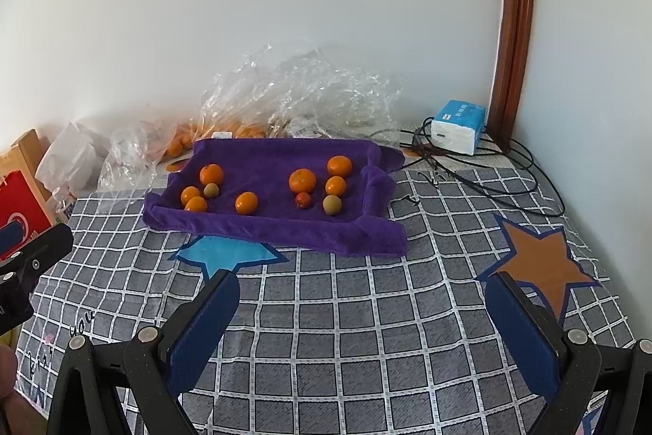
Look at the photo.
From the image, the width of the blue-white box located at (x=458, y=125) is estimated at 9.5 centimeters.
The distance between the camera and the larger orange located at (x=302, y=179) comes out to 42.8 centimeters.
